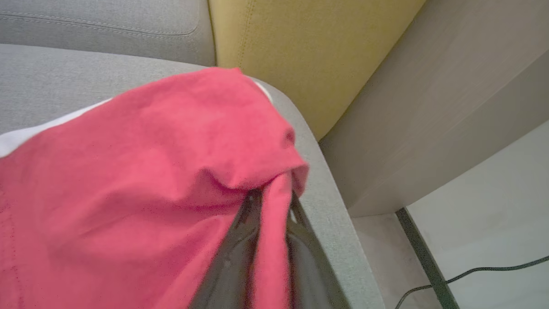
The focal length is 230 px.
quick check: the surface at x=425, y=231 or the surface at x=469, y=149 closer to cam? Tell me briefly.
The surface at x=469, y=149 is closest.
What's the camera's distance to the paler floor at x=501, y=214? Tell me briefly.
Depth: 493 millimetres.
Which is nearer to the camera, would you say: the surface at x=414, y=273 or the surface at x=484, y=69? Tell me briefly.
The surface at x=484, y=69 sits closer.
